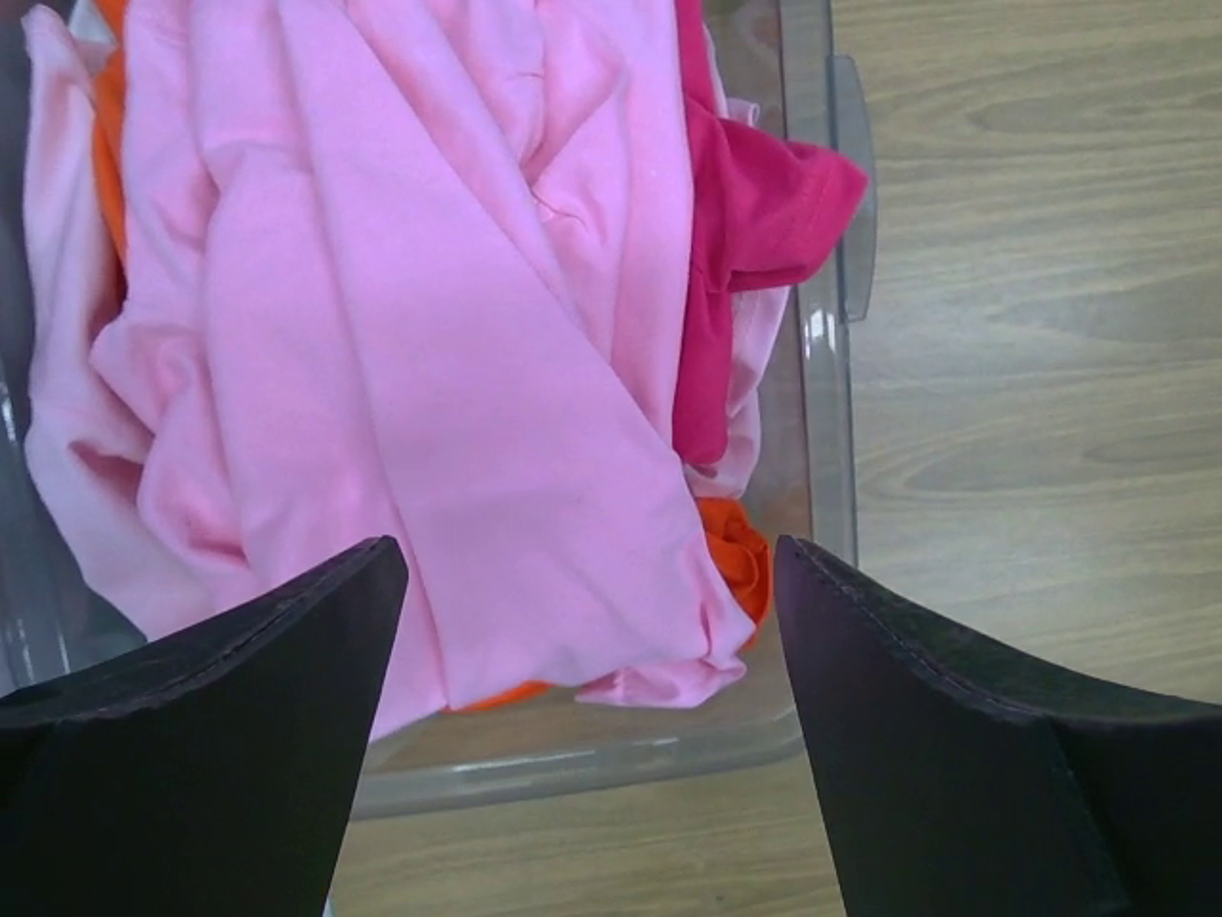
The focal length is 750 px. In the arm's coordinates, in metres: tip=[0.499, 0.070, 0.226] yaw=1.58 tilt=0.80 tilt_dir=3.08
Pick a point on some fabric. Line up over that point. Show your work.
Fabric: at (316, 209)
Spot straight below the gripper: (578, 493)
Offset right in the picture ≈ -0.078 m
Offset up in the picture ≈ 0.088 m
Picture right, in the arm's axes = (cos(yaw), sin(yaw)) = (cos(1.58), sin(1.58)) = (-0.009, 1.000)
Picture up, in the arm's axes = (-sin(yaw), cos(yaw)) = (-1.000, -0.009)
Move = offset right × picture right + offset up × picture up = -0.078 × (-0.009, 1.000) + 0.088 × (-1.000, -0.009) = (-0.087, -0.079) m
Goal = tip + move = (0.499, 0.070) + (-0.087, -0.079) = (0.412, -0.009) m
Length of the move = √((-0.087)² + (-0.079)²) = 0.118 m
Lined up already (within 0.02 m)? 0.118 ≥ 0.02, so no
